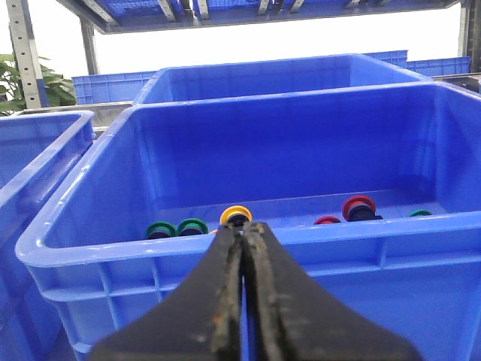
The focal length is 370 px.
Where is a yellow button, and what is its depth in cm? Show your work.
Position in the image: (234, 215)
Edges: (221, 216), (252, 216)
Size in pixels = 252 - 221 = 31 px
Physical size: about 3.6 cm
Depth = focal length * physical size / size in pixels = 370 * 3.6 / 31 = 43.0 cm
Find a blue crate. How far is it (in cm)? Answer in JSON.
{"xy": [113, 252], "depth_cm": 20.5}
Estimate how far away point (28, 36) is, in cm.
124.6
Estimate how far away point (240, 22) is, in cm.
204.0
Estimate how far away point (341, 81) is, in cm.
81.3
